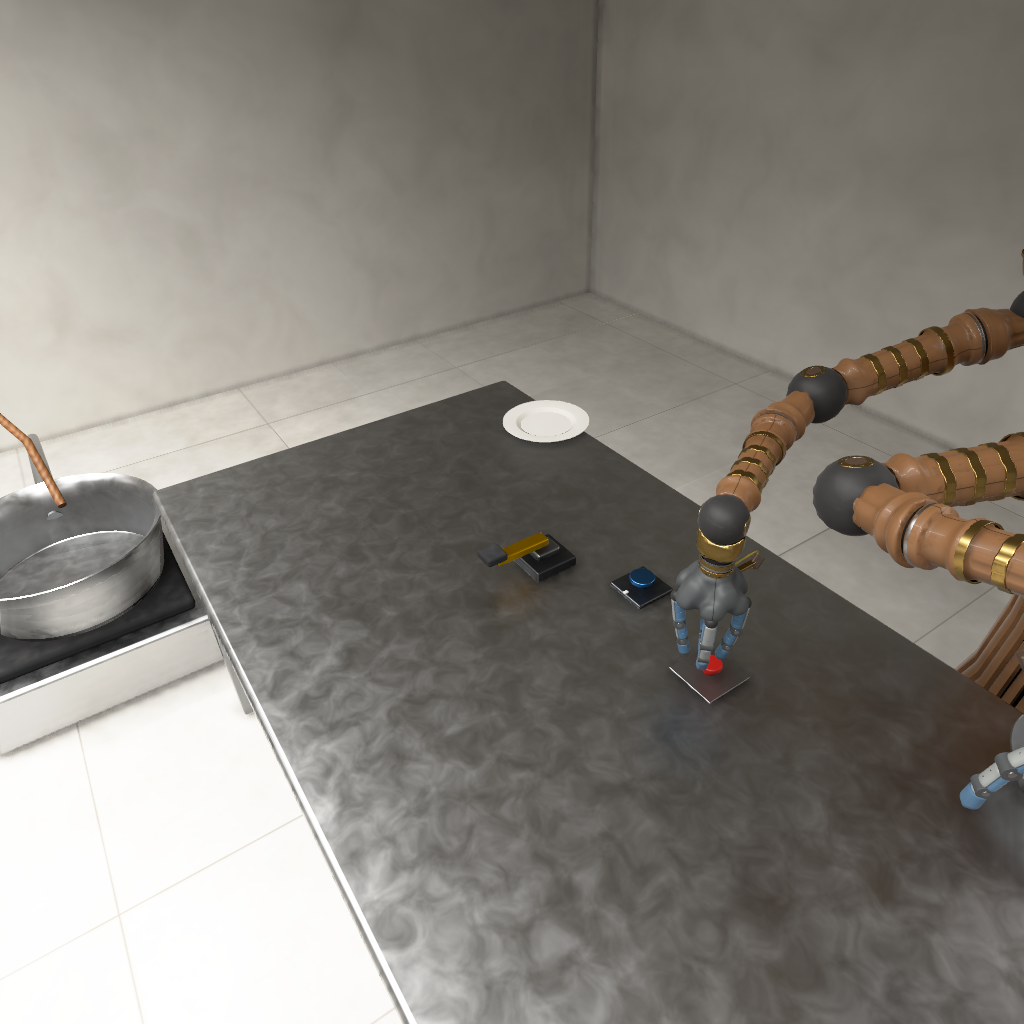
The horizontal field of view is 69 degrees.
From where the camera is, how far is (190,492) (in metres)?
1.991

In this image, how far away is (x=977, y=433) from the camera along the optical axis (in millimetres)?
3541

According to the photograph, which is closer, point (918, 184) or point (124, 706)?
point (124, 706)

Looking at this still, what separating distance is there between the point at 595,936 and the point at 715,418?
3.302 m

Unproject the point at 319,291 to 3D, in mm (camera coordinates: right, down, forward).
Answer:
(-1164, -1334, 4475)

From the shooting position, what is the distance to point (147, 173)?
370.0 centimetres

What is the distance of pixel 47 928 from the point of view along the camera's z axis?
191.2 centimetres

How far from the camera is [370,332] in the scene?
15.722 ft

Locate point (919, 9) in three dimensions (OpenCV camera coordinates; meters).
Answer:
(1.723, -2.125, 3.128)

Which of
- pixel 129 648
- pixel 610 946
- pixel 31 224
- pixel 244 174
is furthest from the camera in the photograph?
pixel 244 174

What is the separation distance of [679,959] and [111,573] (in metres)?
2.044

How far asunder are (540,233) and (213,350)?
2340mm

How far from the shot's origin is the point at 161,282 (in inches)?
156.30

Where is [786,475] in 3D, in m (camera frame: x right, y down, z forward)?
(1.306, -0.174, 3.519)

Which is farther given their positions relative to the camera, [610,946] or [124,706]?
[124,706]

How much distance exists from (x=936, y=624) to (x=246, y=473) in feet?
7.962

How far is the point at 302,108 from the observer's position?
394.9 cm

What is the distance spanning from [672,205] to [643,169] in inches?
13.15

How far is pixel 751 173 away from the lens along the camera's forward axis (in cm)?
409.3

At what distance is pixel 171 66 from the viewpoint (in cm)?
354.8

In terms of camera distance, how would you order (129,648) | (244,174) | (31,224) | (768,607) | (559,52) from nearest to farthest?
1. (768,607)
2. (129,648)
3. (31,224)
4. (244,174)
5. (559,52)

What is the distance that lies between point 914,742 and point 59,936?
2.072 metres

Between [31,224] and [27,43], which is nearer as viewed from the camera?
[27,43]
